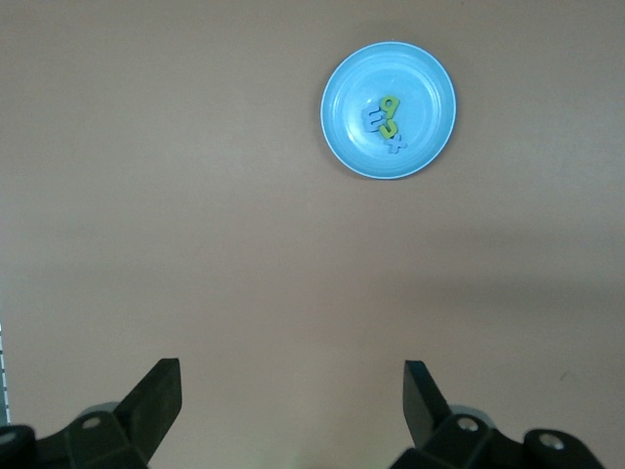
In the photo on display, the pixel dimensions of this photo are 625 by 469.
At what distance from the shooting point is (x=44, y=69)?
2.138 feet

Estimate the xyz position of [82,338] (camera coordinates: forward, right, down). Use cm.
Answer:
(72.0, -44.7, 19.1)

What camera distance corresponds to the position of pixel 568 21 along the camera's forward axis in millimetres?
537

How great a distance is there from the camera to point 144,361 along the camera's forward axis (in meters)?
0.71

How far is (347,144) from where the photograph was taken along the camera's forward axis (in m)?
0.60

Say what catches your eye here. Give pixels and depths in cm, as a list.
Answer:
- blue plate (430, 88): 56.6 cm

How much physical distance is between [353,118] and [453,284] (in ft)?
1.02

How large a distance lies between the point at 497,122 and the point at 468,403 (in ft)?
1.51

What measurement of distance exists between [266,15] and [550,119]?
1.517ft

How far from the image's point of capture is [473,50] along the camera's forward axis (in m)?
0.56

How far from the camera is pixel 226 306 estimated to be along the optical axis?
0.67m

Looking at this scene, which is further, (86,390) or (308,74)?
(86,390)

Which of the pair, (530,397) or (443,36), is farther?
(530,397)

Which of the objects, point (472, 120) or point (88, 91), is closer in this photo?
point (472, 120)

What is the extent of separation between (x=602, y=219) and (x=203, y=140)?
64.0 centimetres

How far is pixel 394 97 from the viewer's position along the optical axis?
57.7 centimetres

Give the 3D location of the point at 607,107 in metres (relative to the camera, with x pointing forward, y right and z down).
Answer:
(0.546, 0.425, -0.190)

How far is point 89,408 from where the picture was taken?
74.1 centimetres
